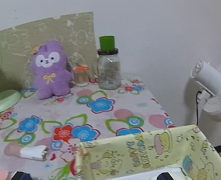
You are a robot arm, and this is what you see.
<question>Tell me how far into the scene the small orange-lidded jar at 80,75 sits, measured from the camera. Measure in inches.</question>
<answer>24.8</answer>
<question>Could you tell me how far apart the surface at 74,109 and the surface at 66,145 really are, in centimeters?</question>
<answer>15.4</answer>
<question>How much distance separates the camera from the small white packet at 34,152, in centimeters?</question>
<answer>31.3</answer>
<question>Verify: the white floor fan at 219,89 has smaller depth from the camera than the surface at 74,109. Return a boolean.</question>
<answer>false</answer>
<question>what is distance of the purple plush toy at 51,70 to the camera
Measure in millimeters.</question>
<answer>564</answer>
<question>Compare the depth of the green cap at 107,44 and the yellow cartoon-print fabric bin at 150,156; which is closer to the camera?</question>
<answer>yellow cartoon-print fabric bin</answer>
